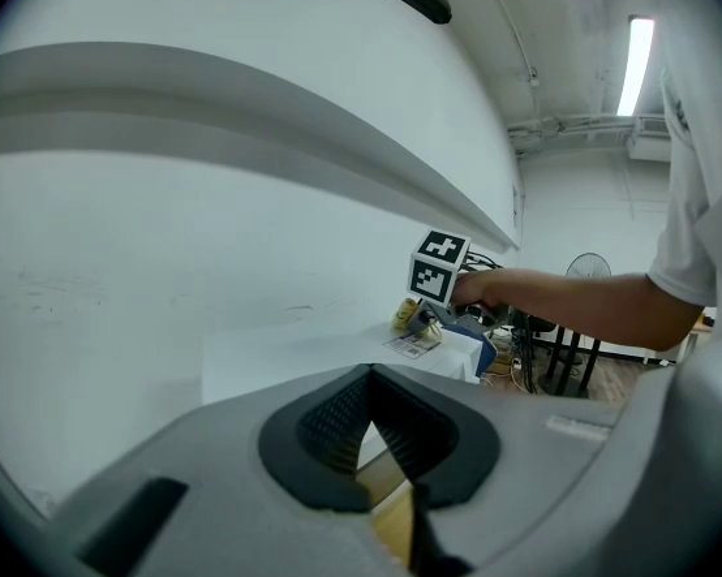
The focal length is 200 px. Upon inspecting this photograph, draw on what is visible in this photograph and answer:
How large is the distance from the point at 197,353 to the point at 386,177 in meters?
0.81

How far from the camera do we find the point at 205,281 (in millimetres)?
382

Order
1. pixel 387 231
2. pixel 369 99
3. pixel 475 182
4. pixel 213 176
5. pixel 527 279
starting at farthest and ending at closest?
pixel 475 182 → pixel 387 231 → pixel 369 99 → pixel 213 176 → pixel 527 279

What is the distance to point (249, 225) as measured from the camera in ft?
1.39

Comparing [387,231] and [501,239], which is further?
[501,239]

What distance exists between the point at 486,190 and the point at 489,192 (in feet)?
0.29

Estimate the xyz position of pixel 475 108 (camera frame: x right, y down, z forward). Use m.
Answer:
(0.800, -1.237, 0.932)

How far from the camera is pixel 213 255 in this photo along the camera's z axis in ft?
1.26

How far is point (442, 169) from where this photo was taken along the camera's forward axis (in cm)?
66.1

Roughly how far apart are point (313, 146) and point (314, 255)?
32.2 centimetres

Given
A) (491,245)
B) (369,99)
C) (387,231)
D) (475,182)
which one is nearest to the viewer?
(369,99)

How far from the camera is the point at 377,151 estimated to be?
541 mm

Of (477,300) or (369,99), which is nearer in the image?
(477,300)

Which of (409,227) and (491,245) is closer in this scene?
(409,227)

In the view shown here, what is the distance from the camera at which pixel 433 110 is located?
0.59m

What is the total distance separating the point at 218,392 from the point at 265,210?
41.1 centimetres

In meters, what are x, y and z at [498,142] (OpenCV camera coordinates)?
(1.360, -1.411, 1.394)

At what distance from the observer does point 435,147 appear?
2.024ft

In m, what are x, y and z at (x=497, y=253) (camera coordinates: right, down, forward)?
(1.521, -0.373, 1.915)

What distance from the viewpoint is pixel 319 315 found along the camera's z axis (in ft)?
1.96

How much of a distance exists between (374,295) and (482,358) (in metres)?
0.84

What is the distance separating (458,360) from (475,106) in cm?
167.2

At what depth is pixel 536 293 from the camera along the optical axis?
215 millimetres
